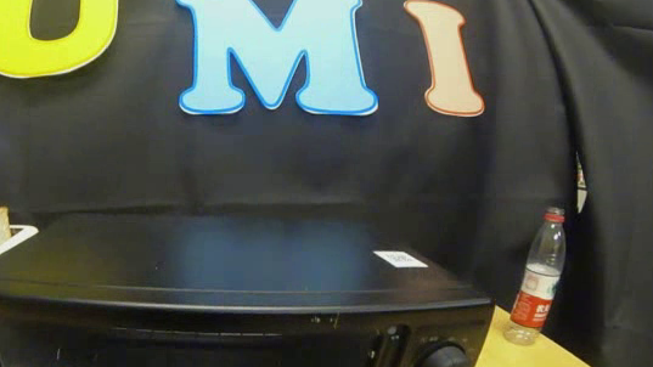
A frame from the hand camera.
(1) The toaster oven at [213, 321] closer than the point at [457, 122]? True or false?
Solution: True
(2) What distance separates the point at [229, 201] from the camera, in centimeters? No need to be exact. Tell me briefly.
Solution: The point at [229, 201] is at a depth of 66 centimeters.
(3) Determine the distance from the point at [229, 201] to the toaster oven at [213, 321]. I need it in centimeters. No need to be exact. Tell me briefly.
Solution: The 3D distance between the point at [229, 201] and the toaster oven at [213, 321] comes to 50 centimeters.
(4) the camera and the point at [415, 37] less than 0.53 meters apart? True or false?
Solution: False
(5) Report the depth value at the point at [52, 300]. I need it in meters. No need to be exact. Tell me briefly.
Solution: The point at [52, 300] is at a depth of 0.16 meters.
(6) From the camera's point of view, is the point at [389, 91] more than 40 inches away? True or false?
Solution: False
